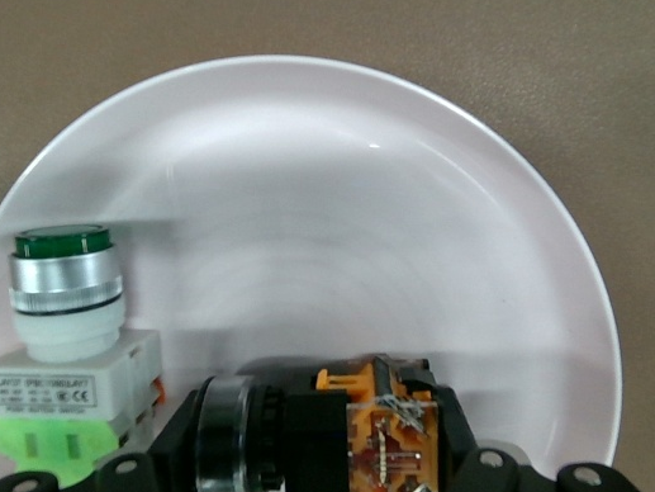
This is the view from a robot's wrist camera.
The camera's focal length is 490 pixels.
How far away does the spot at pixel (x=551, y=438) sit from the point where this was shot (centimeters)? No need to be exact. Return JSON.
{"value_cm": 14}

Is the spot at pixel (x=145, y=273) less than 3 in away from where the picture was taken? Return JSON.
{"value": false}

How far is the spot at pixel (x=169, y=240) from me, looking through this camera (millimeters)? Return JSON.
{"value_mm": 150}

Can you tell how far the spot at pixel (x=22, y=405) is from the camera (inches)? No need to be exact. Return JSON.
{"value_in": 5}

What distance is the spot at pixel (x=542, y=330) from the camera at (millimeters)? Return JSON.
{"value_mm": 140}

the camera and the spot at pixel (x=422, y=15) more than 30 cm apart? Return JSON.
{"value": false}

